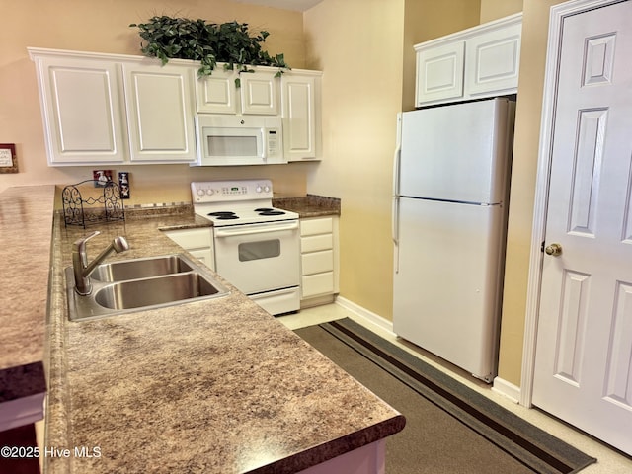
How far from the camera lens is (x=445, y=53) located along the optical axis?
2664mm

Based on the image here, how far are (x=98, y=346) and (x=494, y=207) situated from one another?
81.0 inches

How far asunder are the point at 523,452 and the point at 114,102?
332 cm

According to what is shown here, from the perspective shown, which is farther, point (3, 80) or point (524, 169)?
point (3, 80)

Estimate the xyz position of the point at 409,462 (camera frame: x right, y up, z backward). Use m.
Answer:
(0.43, -1.04, -1.94)

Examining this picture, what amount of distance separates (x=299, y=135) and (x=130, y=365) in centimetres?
305

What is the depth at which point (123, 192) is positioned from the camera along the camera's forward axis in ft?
11.4

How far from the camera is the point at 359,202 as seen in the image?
11.6ft

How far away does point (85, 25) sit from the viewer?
319cm

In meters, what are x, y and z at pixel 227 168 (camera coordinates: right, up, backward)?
(-0.82, 0.63, -3.89)

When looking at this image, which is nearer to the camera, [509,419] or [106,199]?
[509,419]

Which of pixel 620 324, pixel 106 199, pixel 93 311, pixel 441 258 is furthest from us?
pixel 106 199

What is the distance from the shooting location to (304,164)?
425cm

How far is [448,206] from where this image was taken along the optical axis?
2604mm

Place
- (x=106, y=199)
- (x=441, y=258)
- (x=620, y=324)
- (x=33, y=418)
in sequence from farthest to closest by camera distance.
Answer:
(x=106, y=199) > (x=441, y=258) > (x=620, y=324) > (x=33, y=418)

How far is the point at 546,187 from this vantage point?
2102 mm

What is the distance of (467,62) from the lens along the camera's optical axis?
8.32 ft

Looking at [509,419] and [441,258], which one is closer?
[509,419]

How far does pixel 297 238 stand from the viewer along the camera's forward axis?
3.67 m

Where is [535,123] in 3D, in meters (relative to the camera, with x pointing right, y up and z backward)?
(1.11, 0.57, -2.14)

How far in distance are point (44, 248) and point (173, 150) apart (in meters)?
2.52

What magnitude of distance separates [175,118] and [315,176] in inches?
56.5

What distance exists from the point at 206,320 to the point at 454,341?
185cm
